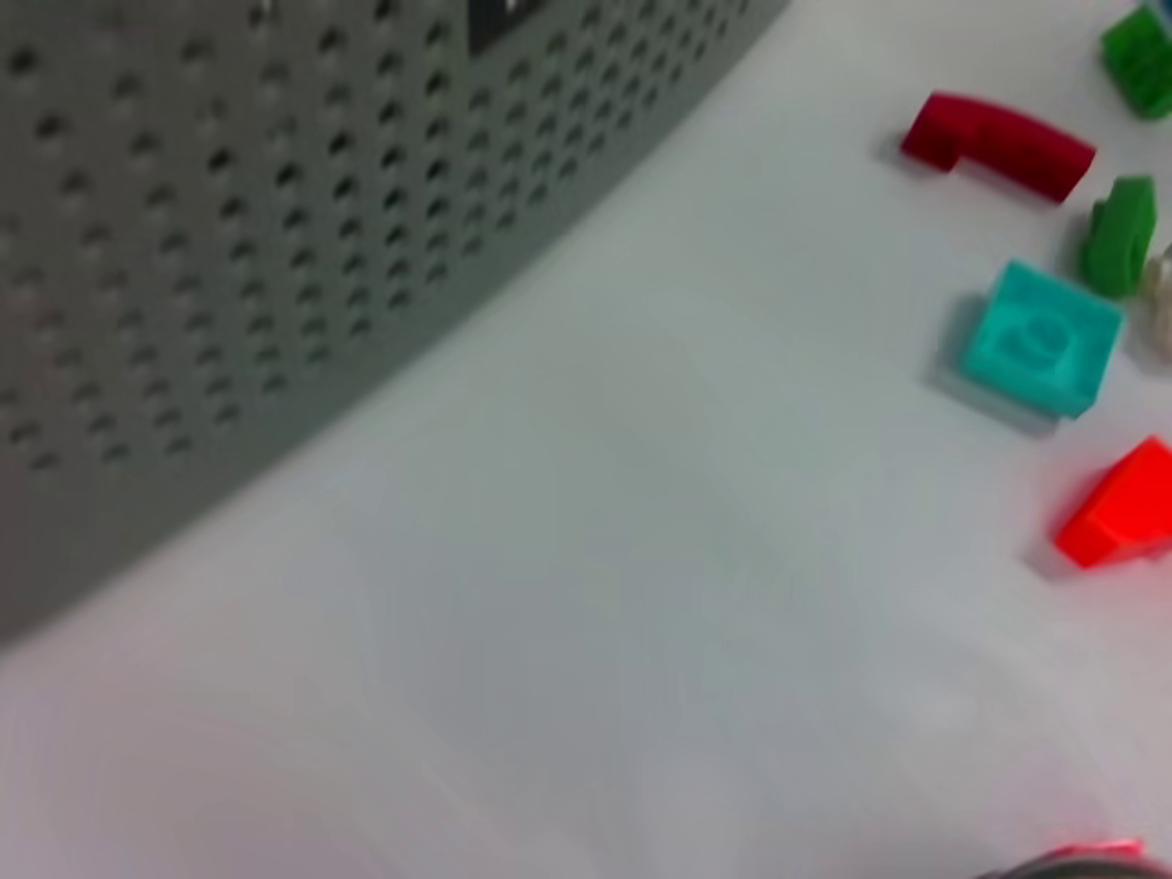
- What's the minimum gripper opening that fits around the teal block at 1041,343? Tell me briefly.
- Something like 3.3 centimeters.
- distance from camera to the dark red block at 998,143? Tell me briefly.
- Estimated at 31.4 centimeters.
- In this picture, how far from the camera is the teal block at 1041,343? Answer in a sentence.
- That's 27.9 centimeters.
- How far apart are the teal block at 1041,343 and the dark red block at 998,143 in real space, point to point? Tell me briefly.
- Roughly 6.8 centimeters.
